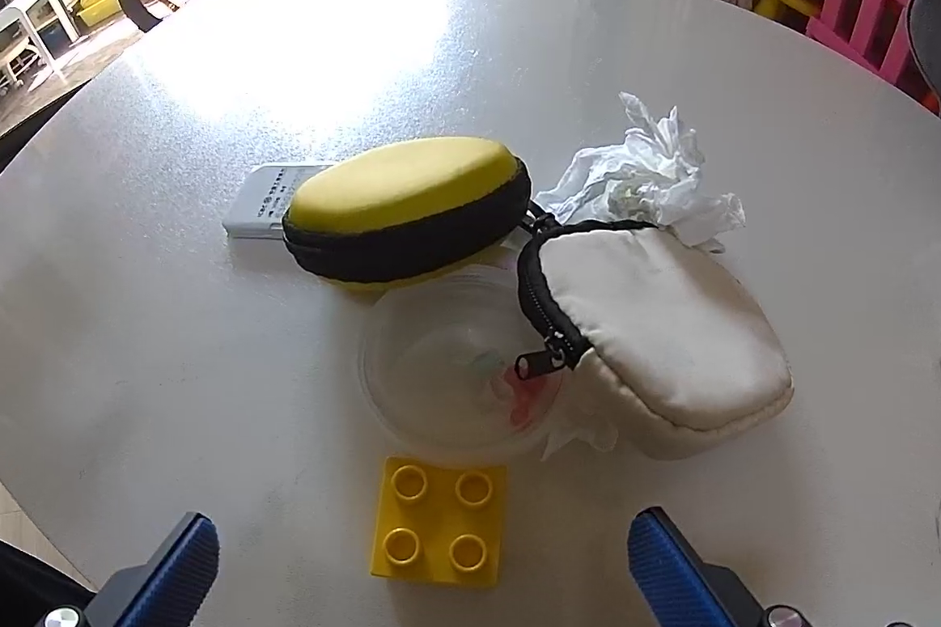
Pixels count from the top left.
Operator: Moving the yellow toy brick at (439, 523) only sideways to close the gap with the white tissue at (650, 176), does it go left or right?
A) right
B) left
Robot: A
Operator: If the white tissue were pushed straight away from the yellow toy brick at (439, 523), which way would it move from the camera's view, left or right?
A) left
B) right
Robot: B
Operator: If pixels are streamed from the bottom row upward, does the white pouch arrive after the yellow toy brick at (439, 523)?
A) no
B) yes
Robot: B
